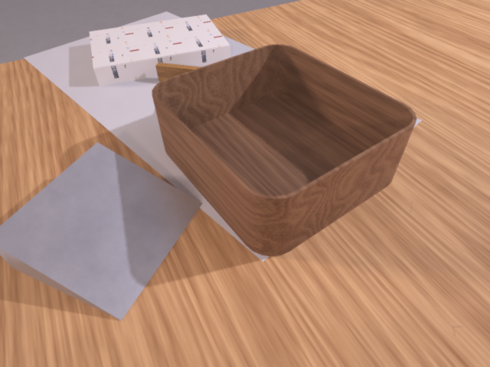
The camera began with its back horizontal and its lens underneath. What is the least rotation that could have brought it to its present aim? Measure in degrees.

44

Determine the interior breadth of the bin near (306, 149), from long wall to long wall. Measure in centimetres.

17.8

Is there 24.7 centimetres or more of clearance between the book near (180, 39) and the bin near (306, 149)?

no

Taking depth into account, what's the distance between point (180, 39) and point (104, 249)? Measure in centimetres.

38.3

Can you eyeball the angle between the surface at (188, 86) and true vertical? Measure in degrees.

0

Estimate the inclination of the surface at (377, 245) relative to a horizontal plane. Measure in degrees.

0

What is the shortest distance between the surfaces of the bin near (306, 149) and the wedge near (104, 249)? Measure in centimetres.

0.5

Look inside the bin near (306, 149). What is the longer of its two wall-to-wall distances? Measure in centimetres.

19.9

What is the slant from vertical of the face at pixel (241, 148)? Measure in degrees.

90

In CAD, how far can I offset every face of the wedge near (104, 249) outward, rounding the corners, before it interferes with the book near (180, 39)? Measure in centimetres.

19.3

